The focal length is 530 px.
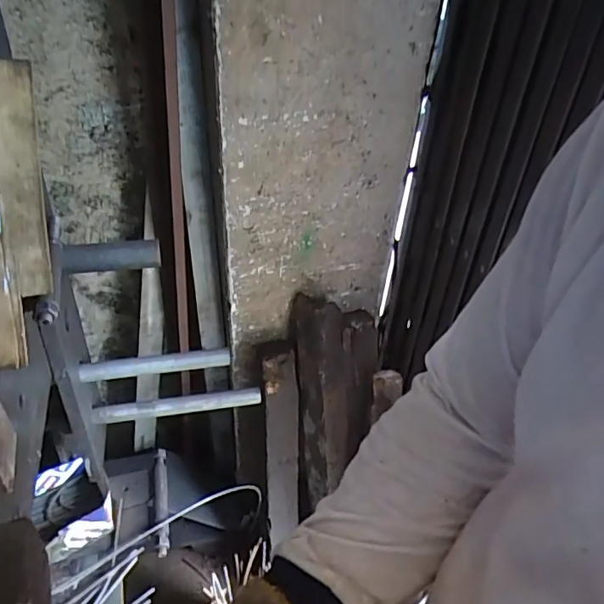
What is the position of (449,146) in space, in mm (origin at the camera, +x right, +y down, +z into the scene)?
(209, -221, 748)

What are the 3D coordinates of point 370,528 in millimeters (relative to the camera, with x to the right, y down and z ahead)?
(44, 146, 339)

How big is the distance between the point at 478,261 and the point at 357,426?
0.48 metres

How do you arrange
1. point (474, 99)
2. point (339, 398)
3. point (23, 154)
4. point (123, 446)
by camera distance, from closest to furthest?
point (23, 154) < point (474, 99) < point (339, 398) < point (123, 446)

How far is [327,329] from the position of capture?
0.96 m

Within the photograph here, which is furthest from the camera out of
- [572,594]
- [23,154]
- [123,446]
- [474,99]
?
[123,446]

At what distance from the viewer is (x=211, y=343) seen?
1054mm

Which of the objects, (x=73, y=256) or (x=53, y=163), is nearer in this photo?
(x=73, y=256)

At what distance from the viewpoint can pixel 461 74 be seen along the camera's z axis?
2.273 ft

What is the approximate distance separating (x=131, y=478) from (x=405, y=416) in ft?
2.46

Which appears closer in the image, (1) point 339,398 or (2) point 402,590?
(2) point 402,590

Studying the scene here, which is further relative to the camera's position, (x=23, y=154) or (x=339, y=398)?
(x=339, y=398)

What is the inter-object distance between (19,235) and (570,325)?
1.324 feet

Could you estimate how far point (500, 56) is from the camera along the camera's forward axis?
61.0 cm

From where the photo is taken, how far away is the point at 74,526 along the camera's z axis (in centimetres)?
85.6

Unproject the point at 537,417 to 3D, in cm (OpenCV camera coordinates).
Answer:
(11.4, 5.6, 25.6)

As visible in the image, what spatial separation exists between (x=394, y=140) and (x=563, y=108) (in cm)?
33.5

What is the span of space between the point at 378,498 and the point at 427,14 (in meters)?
0.66

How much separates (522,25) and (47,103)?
26.07 inches

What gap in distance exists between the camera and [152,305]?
1.02m

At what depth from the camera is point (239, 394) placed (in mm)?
834

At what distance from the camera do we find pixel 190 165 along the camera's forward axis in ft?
2.75

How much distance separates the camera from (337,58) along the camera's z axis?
0.72 metres
